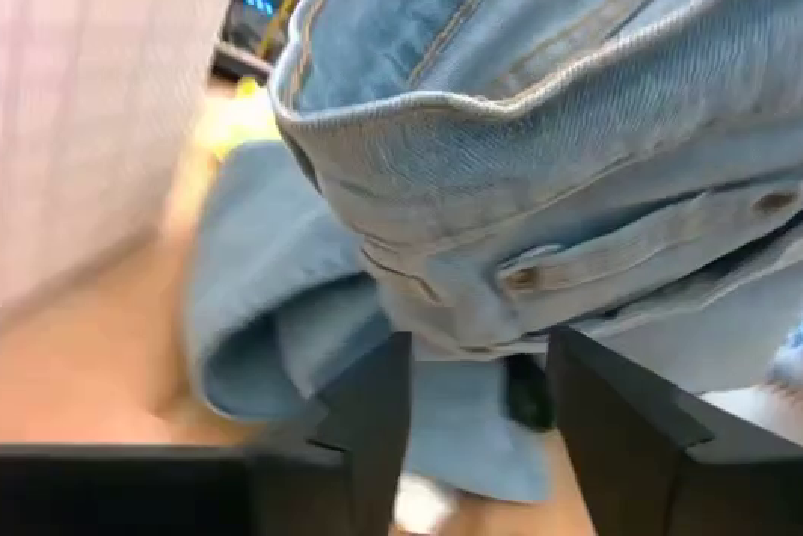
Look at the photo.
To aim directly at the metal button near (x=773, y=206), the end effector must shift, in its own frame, up.
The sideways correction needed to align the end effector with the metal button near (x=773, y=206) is 7.7 cm right.
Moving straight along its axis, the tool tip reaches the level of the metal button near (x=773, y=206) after 2.9 cm.
